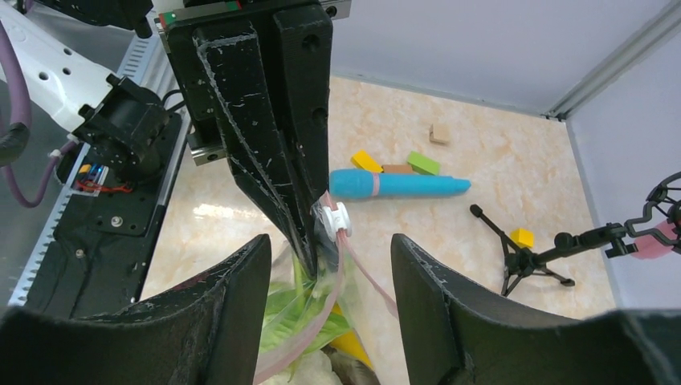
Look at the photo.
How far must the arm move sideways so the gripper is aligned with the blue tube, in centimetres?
right 2.0 cm
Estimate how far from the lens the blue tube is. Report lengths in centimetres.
around 50.8 cm
